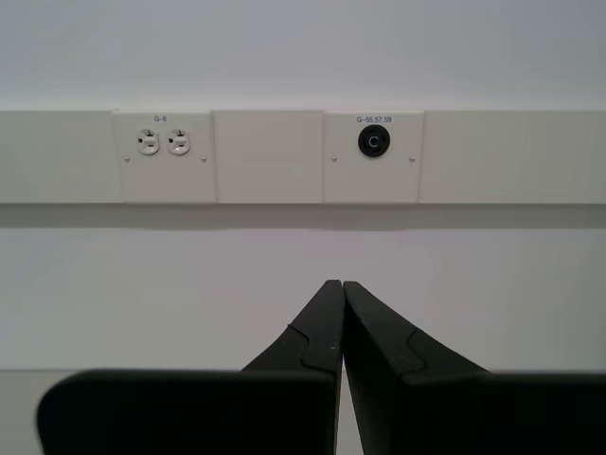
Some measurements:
Point column 251, row 322 is how far from the camera? Answer: Maybe 58.2 cm.
Taking 60 cm as the threshold, is point column 316, row 142 beyond it from the camera? Yes or no? Answer: No.
How much farther off is point column 568, row 338 than point column 119, row 44? Answer: Point column 568, row 338 is farther by 16.2 cm.
What is the direct line distance between point column 568, row 338 and point column 523, row 293? Answer: I get 12.3 cm.
I'd like the distance from the camera to point column 275, row 335. Answer: Depth: 59.1 cm.
Give me the depth of point column 523, row 293. Answer: Close to 57.9 cm.
Determine the distance from point column 251, row 322 to point column 275, row 335. Answer: Around 4.3 cm, point to point.
